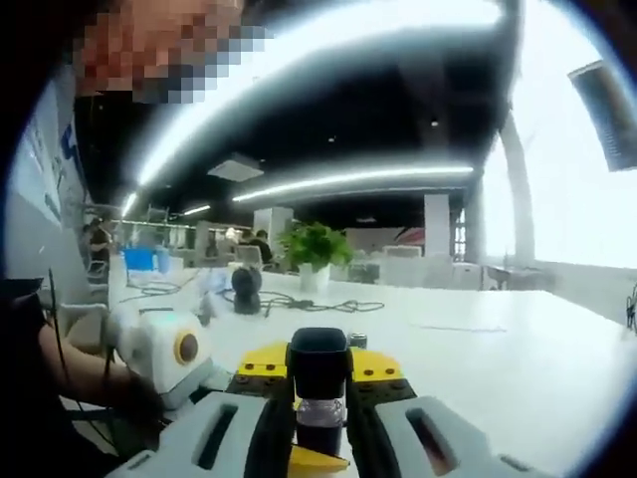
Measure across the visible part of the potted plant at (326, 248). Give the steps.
Real size ≈ 26.6 cm
Edges: (292, 266), (345, 239)
Size in the image = √((345 − 292)² + (266 − 239)²) = 59 px
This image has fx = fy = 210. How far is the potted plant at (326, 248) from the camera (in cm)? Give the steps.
Depth = focal length × real size / size in the image = 210 × 26.6 / 59 = 94.7 cm
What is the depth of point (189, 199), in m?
4.692
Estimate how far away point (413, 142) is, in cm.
287.7
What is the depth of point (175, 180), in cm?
374.6
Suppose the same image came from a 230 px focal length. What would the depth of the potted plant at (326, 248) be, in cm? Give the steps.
Depth = focal length × real size / size in the image = 230 × 26.6 / 59 = 103.7 cm
